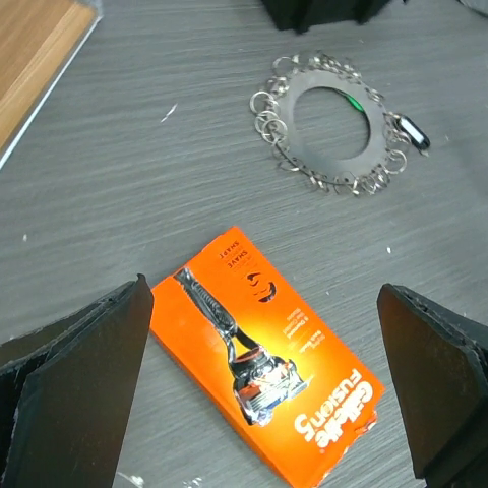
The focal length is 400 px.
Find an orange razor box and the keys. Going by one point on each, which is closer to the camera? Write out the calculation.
Orange razor box: pixel (270, 351), depth: about 29.2 cm
Keys: pixel (413, 132), depth: about 43.9 cm
Comparison: 29.2 < 43.9
Answer: orange razor box
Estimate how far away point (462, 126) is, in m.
0.472
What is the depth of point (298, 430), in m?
0.281
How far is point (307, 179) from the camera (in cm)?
38.0
